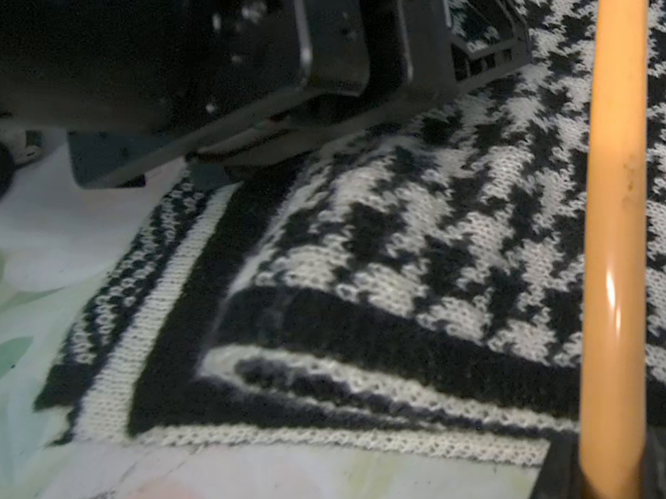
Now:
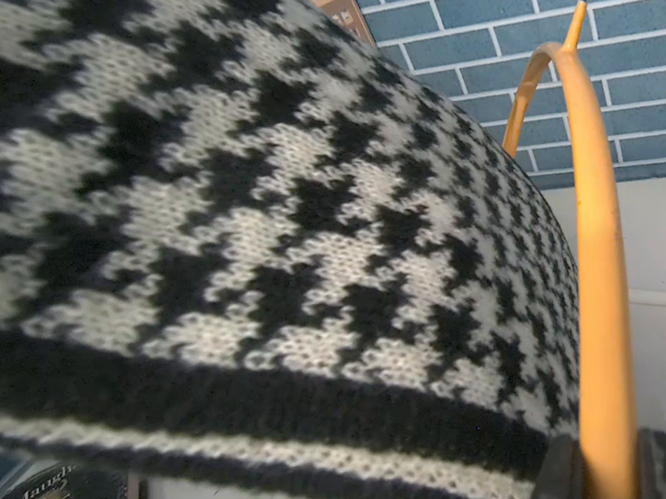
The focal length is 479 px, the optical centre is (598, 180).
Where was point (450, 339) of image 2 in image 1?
moved
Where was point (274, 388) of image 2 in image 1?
moved
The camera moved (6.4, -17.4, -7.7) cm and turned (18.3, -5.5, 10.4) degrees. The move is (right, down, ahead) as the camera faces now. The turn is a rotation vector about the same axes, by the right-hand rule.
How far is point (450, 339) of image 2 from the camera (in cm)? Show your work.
Same point in image 1: it moved, so can't triangulate
Depth by eye ≈ 13.0 cm
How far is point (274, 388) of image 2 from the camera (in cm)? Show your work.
Same point in image 1: it moved, so can't triangulate
Depth by eye ≈ 10.6 cm
